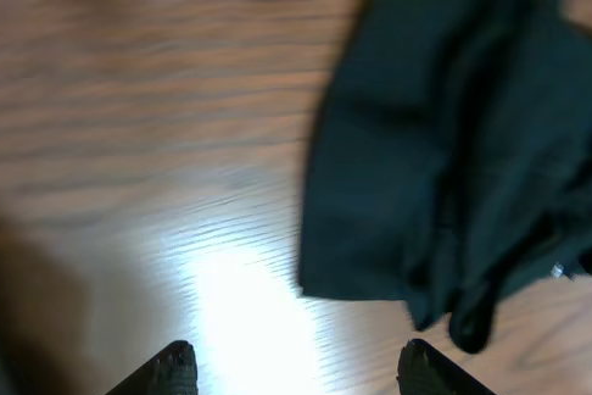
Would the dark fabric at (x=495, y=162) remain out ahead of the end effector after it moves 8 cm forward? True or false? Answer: true
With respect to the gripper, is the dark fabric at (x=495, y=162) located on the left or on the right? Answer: right
